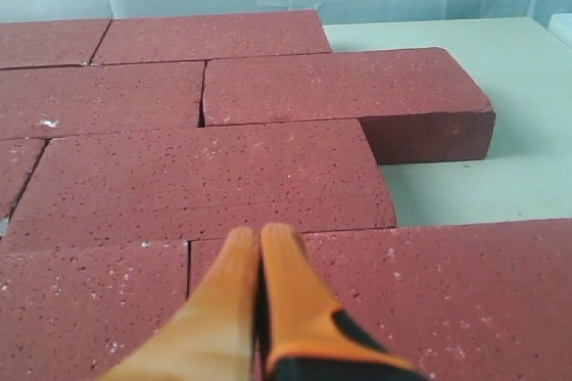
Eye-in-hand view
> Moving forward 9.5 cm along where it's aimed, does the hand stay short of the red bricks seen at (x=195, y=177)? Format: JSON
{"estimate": true}
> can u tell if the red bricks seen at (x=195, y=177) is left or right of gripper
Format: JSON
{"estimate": "left"}
